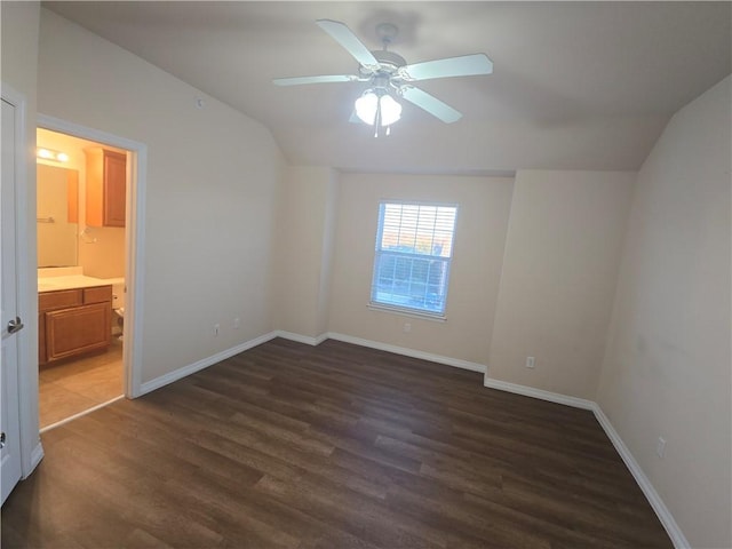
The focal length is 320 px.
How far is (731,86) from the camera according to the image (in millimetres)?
1914

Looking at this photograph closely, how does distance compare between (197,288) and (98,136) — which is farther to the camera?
(197,288)

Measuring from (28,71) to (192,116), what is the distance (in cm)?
131

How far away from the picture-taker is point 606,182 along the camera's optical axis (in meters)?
3.13

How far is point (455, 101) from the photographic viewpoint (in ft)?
8.56

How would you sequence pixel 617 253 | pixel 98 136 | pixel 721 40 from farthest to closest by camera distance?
pixel 617 253 → pixel 98 136 → pixel 721 40

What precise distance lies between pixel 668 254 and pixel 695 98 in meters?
1.08

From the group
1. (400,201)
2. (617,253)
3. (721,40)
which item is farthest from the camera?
(400,201)

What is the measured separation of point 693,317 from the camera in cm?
200

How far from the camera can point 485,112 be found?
2.77 metres

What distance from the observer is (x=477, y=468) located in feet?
7.54

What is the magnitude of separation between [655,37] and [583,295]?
2268 mm

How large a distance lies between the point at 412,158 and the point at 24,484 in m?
3.89

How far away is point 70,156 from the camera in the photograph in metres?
3.56

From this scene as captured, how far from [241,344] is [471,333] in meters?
2.86

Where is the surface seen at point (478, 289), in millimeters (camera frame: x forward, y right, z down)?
(3990, 1389, 190)

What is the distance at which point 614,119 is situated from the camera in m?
2.66

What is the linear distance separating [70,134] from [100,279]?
230 centimetres

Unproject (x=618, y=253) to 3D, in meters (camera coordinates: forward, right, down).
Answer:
(3.16, 2.46, -0.21)

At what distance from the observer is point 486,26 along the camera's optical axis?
1.72 metres

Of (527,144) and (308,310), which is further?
(308,310)

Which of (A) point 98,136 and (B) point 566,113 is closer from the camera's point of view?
(A) point 98,136

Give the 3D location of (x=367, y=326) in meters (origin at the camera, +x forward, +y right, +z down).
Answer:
(4.56, 0.02, 0.73)
